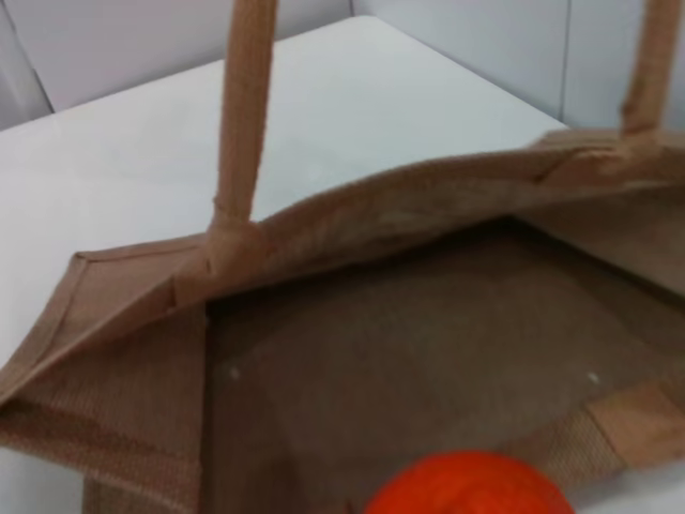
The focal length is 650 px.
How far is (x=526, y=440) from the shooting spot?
0.315 metres

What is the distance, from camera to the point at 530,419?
32.3 cm

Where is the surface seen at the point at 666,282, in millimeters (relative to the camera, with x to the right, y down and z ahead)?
(179, 13, 370)

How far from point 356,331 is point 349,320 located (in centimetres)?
1.0

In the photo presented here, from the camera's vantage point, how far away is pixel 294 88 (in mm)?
685

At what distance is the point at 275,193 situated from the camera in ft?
1.748

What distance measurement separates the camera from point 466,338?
0.367 metres

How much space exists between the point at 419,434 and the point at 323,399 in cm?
5.5

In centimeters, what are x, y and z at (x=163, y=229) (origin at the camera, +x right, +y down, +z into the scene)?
(-14.7, -2.3, 51.3)

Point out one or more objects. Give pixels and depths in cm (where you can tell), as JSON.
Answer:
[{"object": "orange", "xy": [471, 487]}, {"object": "woven inner wall", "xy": [428, 343], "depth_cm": 36.8}]

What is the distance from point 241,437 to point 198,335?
0.237 ft

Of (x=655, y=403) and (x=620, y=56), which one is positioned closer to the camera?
(x=655, y=403)

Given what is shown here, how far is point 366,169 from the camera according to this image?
542 millimetres

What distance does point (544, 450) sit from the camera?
0.309 meters

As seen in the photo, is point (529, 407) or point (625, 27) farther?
point (625, 27)

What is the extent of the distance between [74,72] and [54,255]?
28.6cm

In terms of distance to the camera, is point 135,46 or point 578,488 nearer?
point 578,488

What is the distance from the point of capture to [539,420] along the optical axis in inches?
12.67
